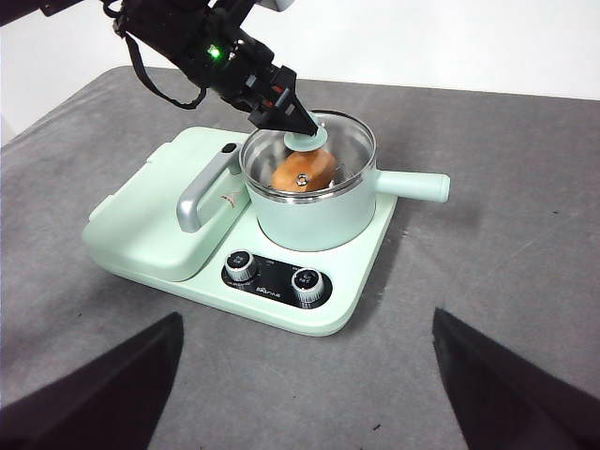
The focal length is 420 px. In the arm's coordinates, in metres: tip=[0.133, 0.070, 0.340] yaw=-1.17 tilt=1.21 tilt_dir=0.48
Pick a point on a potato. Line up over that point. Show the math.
Potato: pixel (302, 171)
Where the gripper would land: below the picture
Error right in the picture ≈ -0.041 m
Error up in the picture ≈ 0.317 m
Picture right, in the arm's axes = (cos(yaw), sin(yaw)) = (cos(-1.17), sin(-1.17)) = (0.390, -0.921)
Picture up, in the arm's axes = (-sin(yaw), cos(yaw)) = (0.921, 0.390)
Move = error right × picture right + error up × picture up = -0.041 × (0.390, -0.921) + 0.317 × (0.921, 0.390) = (0.276, 0.161) m
Target = tip + move = (0.133, 0.070) + (0.276, 0.161) = (0.409, 0.231) m
Distance to move = √(0.276² + 0.161²) = 0.320 m
Lined up already (within 0.02 m)? 0.320 ≥ 0.02, so no
